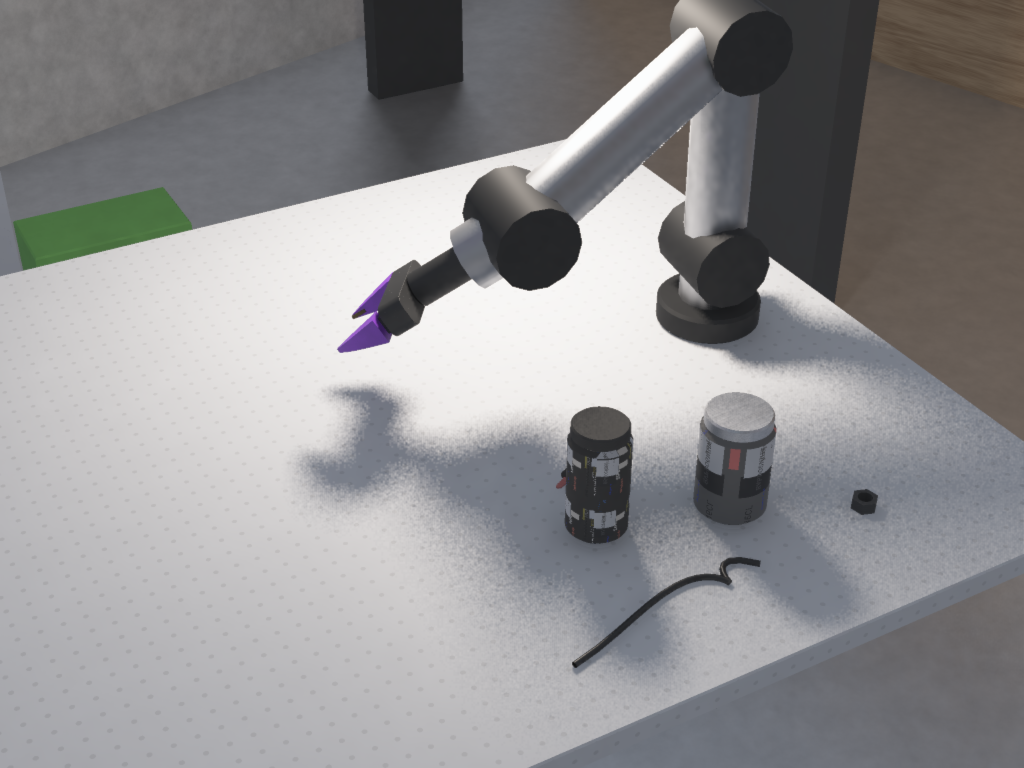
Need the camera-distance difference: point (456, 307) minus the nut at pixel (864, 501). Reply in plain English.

From the camera, point (456, 307) is more distant than the nut at pixel (864, 501) by 0.33 metres.

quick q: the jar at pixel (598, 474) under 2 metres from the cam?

Yes.

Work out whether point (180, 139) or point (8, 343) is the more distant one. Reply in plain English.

Of the two, point (180, 139) and point (8, 343), the farther is point (180, 139).

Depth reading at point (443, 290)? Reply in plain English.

In this image, the depth of point (443, 290) is roughly 1.69 metres.

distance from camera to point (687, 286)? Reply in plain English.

Along the camera's viewing axis, point (687, 286) is 1.88 metres out.

